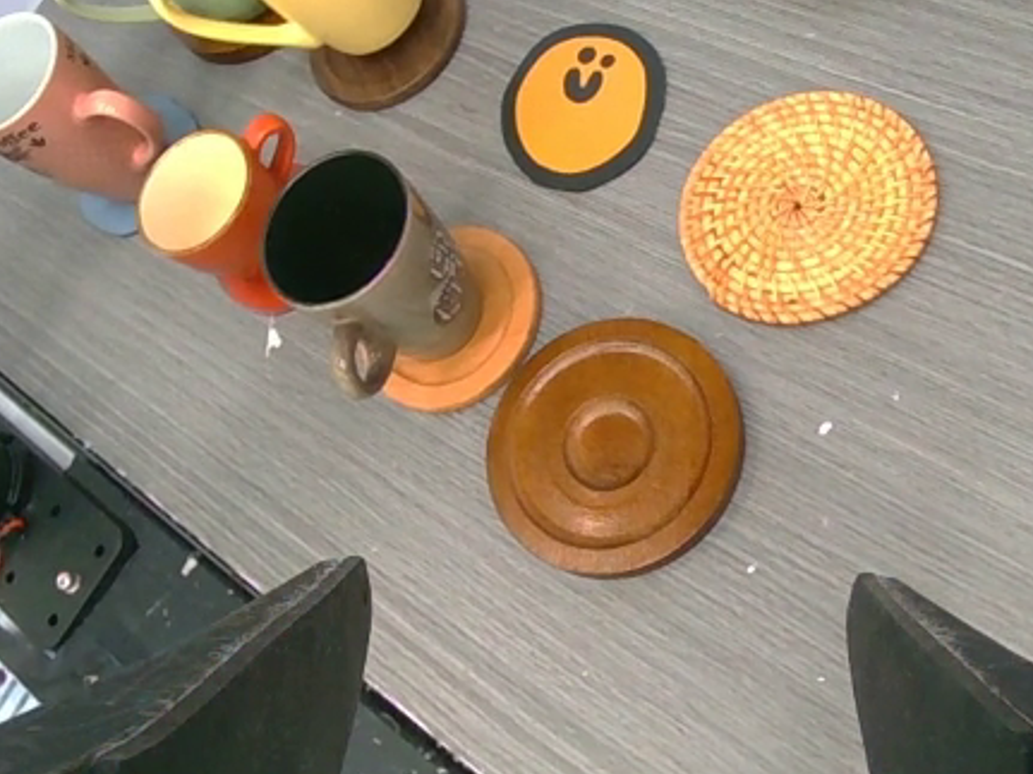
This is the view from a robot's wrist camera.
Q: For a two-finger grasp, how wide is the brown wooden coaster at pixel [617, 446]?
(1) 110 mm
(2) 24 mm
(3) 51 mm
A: (1)
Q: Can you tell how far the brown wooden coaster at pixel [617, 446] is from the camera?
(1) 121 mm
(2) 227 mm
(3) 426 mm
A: (3)
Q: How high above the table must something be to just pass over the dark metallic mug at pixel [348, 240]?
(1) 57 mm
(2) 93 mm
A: (2)
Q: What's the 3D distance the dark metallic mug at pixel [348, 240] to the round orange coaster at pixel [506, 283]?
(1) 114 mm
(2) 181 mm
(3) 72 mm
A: (3)
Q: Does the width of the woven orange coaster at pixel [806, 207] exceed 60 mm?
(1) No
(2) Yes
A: (2)
